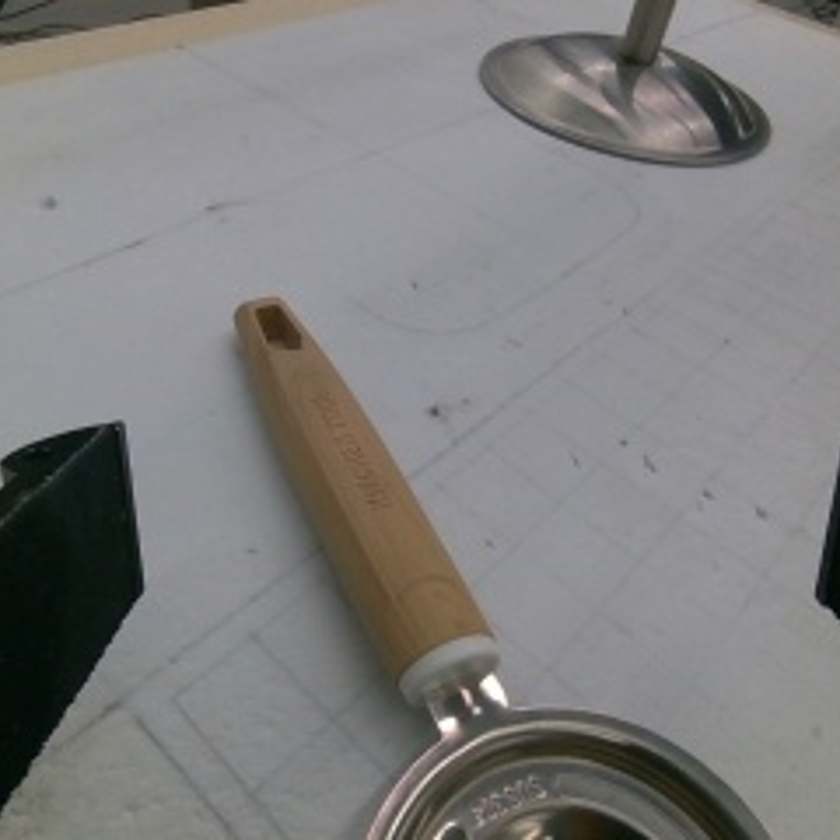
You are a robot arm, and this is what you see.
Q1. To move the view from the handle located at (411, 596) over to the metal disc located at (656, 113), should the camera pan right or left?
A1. Right.

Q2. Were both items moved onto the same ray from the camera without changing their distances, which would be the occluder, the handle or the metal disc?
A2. The handle.

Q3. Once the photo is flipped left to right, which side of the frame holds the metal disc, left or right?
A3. Left.

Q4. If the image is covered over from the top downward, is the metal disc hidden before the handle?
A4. Yes.

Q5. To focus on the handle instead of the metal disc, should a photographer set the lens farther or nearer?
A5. Nearer.

